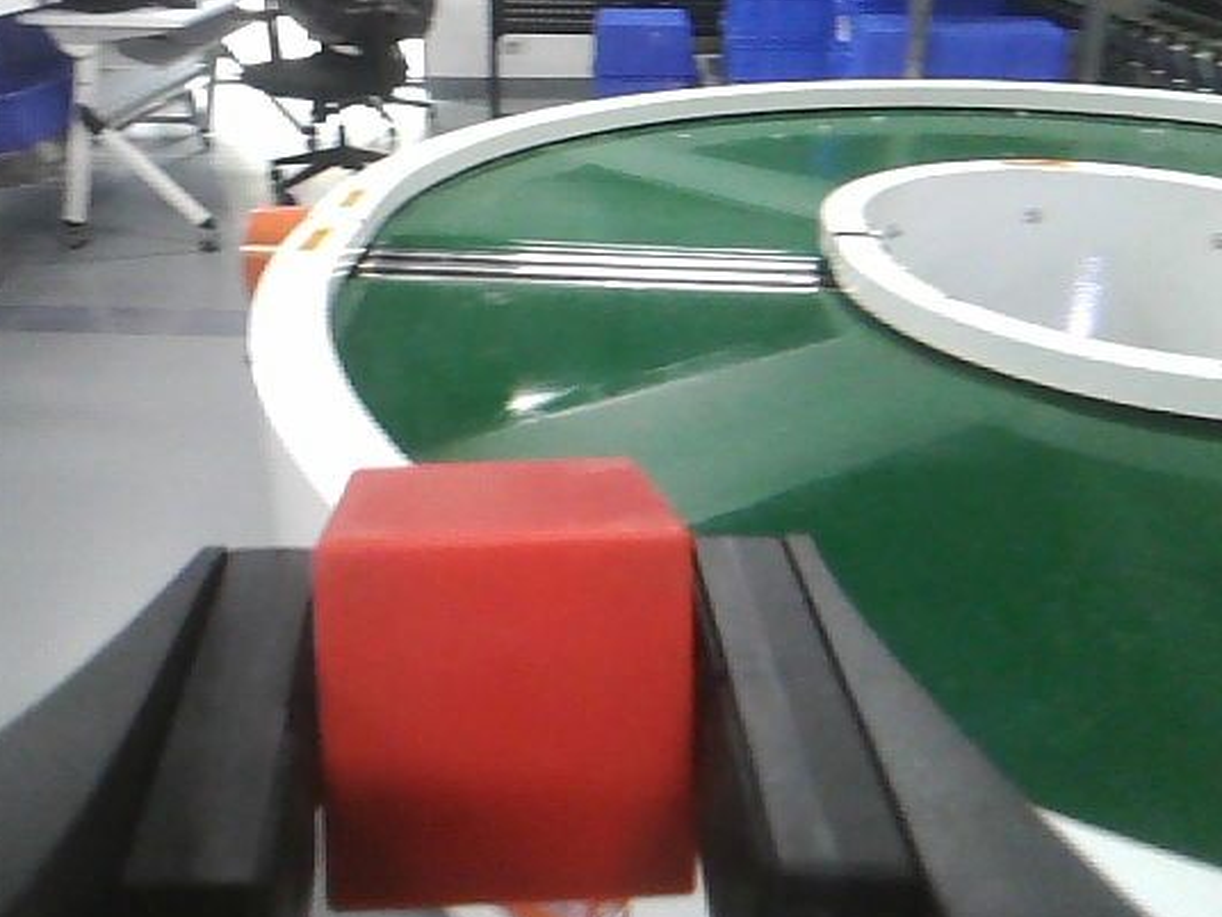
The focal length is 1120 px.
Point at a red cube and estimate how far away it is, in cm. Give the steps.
Position in the image: (502, 676)
Endpoints: (319, 689), (697, 677)
Span in the image = sqrt((697 - 319)^2 + (689 - 677)^2) = 378 px
Physical span ≈ 3.5 cm
Distance from the camera = focal length * physical span / span in the image = 1120 * 3.5 / 378 = 10.4 cm
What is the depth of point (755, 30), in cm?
374.8
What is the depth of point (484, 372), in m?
0.940
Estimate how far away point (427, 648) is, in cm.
10.2
